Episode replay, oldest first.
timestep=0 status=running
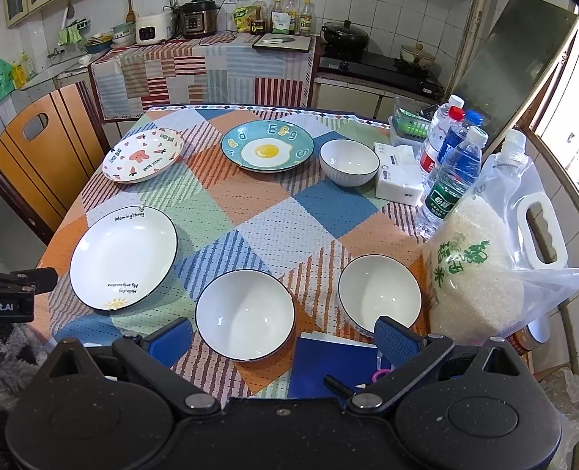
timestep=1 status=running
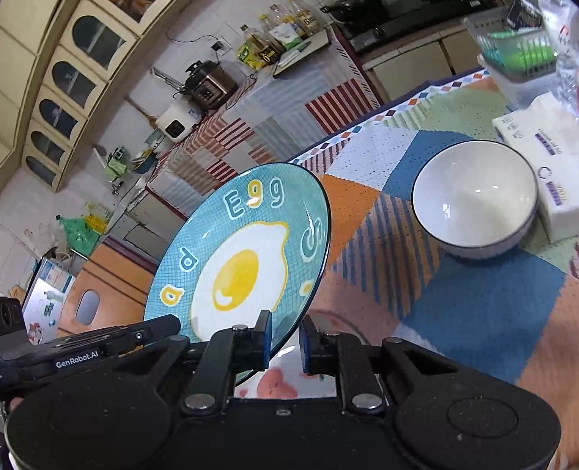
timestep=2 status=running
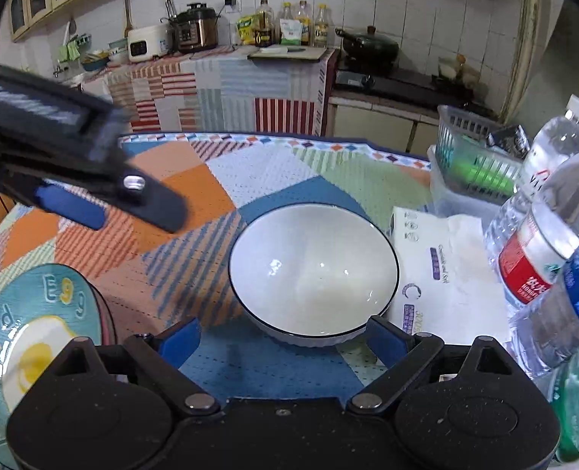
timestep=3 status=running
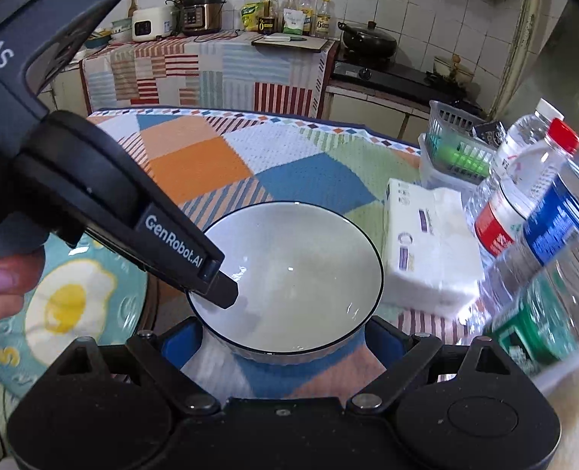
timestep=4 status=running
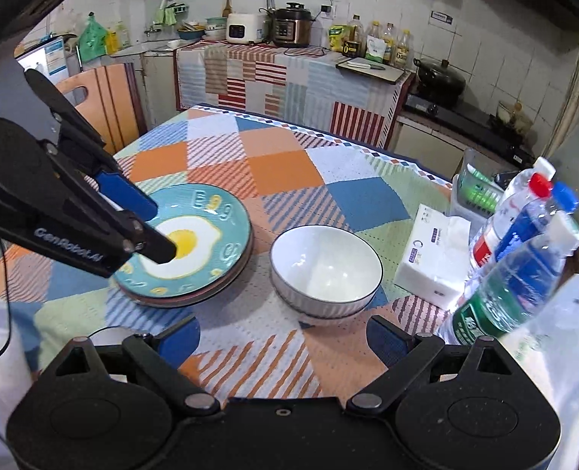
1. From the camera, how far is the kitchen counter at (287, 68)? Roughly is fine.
122 cm.
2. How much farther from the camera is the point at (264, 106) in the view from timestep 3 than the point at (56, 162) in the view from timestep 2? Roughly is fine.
110 cm.
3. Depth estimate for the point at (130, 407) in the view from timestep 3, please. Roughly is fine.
5 cm.
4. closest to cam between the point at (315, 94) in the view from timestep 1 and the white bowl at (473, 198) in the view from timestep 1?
The white bowl at (473, 198) in the view from timestep 1.
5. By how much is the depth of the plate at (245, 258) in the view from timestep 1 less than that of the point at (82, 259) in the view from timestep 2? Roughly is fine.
5 cm.
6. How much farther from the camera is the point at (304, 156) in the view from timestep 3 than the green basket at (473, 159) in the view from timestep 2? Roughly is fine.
17 cm.
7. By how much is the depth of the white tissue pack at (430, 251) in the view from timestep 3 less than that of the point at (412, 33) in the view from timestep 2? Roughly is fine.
80 cm.
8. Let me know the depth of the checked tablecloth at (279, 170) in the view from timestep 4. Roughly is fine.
52 cm.
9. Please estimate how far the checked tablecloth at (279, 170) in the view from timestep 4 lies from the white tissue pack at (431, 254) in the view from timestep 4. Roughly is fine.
31 cm.
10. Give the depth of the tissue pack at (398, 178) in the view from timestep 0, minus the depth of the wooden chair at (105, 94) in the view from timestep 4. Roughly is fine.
-10 cm.
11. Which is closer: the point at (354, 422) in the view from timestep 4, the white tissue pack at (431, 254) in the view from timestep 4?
The point at (354, 422) in the view from timestep 4.
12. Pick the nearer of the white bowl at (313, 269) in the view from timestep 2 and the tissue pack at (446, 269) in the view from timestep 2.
The tissue pack.
